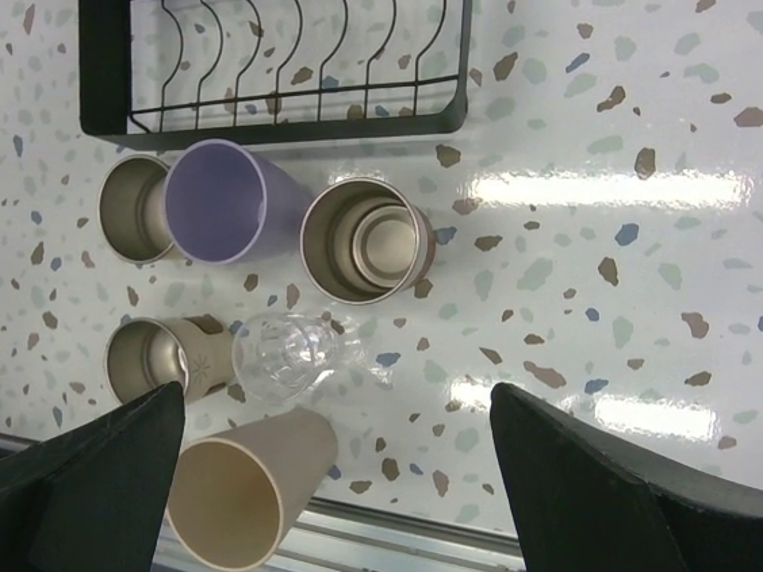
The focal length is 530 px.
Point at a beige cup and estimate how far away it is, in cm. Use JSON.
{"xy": [246, 479], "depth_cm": 39.9}
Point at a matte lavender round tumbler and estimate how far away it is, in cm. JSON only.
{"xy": [236, 208], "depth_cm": 40.0}
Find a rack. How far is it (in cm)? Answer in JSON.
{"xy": [241, 70], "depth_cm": 43.1}
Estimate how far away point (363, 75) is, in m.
0.397
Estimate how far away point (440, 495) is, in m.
0.413
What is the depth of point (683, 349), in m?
0.345
